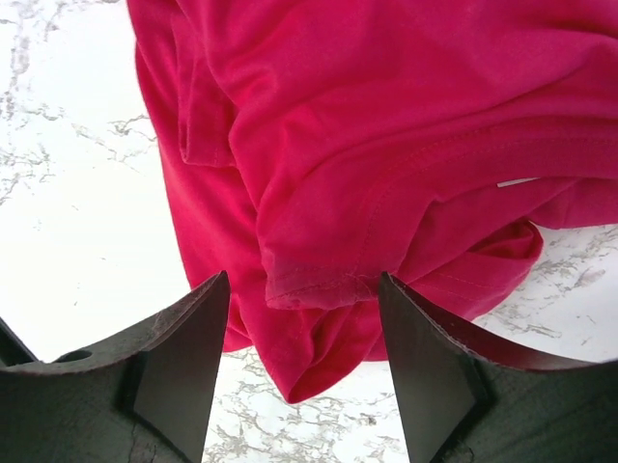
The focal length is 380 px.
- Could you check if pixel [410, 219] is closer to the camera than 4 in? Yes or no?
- no
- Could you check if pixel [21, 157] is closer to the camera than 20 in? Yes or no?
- yes
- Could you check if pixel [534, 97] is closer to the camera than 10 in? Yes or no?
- yes
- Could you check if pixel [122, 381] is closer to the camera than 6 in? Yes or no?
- yes
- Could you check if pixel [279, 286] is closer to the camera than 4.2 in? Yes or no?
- no
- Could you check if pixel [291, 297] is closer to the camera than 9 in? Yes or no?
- yes
